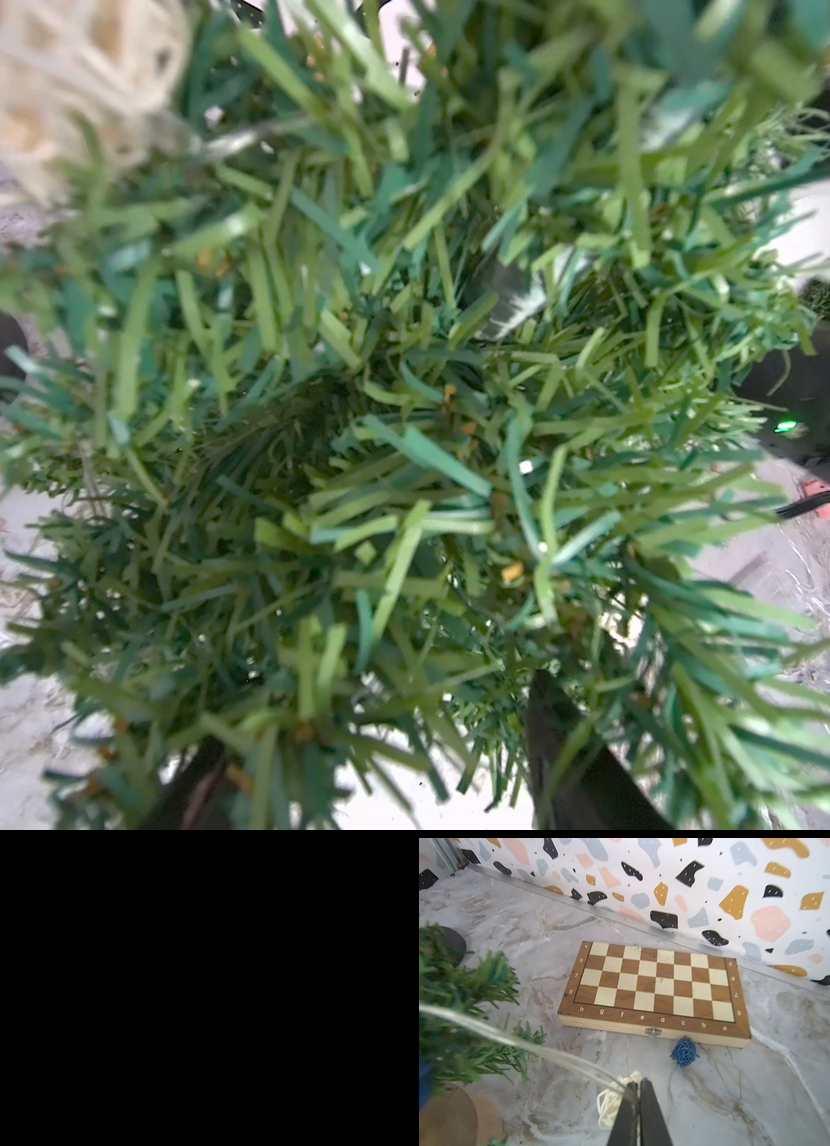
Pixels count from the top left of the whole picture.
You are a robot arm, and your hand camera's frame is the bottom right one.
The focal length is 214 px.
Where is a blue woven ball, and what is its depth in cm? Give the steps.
Pixel: (683, 1051)
Endpoints: (675, 1061), (694, 1043)
Size in pixels = sqrt((694 - 675)**2 + (1061 - 1043)**2) = 26 px
Actual size ~ 3.3 cm
Depth = focal length * actual size / size in pixels = 214 * 3.3 / 26 = 27.2 cm
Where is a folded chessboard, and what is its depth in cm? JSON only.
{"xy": [655, 990], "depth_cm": 28.9}
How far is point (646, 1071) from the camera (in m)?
0.259
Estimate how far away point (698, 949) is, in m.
0.394
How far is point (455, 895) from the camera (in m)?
0.434
